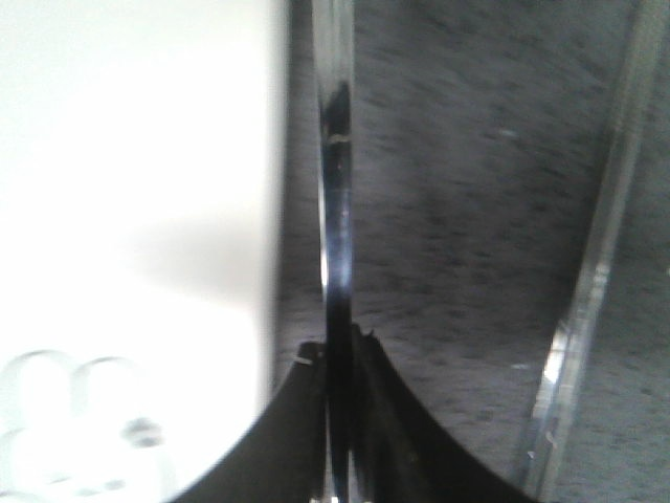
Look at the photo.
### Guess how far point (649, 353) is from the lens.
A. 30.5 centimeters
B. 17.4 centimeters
B. 17.4 centimeters

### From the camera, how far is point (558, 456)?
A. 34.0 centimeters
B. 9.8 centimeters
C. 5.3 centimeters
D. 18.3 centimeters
D. 18.3 centimeters

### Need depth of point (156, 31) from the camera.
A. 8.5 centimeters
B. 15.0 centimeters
B. 15.0 centimeters

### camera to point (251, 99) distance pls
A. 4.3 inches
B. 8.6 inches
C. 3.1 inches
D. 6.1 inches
D. 6.1 inches

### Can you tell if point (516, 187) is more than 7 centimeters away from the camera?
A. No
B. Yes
B. Yes

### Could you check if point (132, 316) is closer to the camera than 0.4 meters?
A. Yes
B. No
A. Yes

